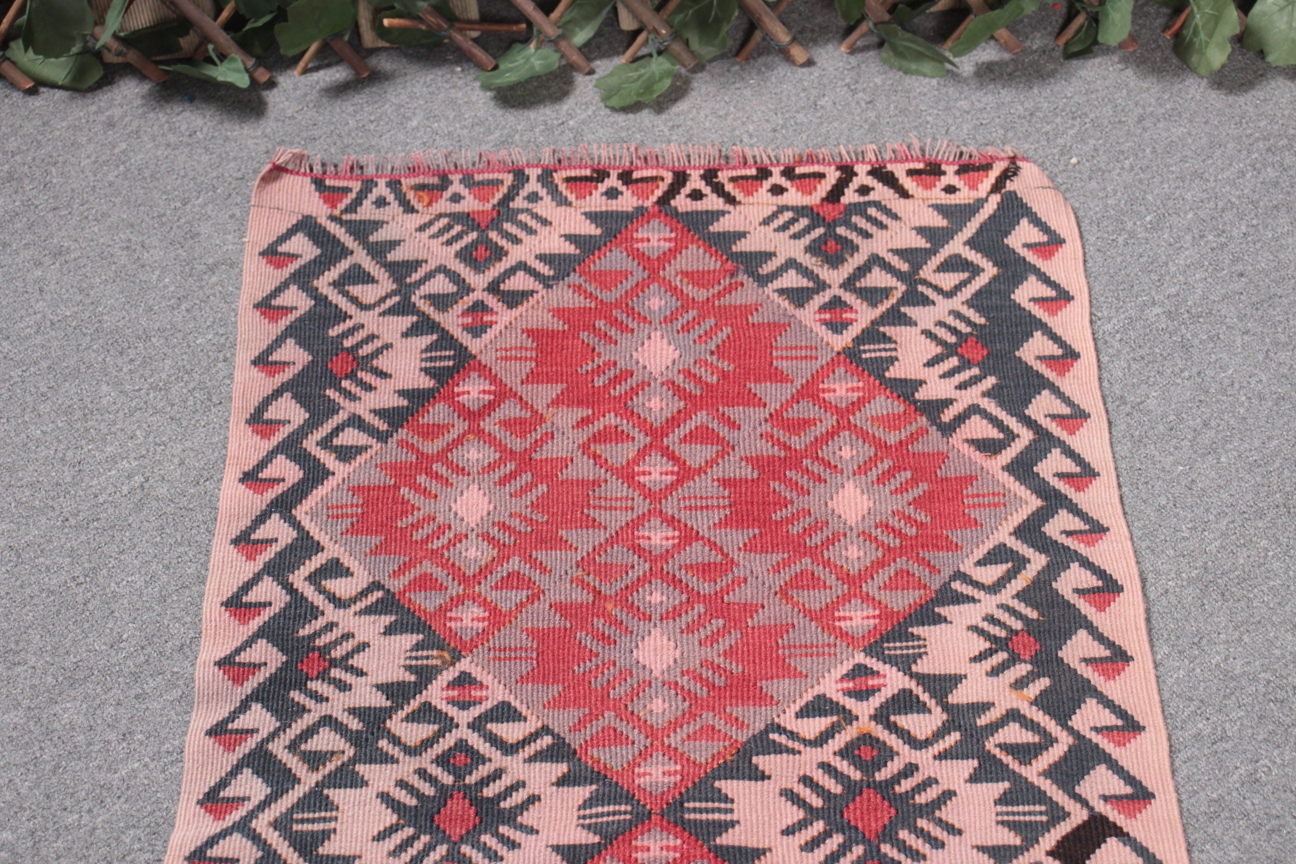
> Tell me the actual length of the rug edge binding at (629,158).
A ruler laid along the rug edge binding at (629,158) would read about 2.6 feet.
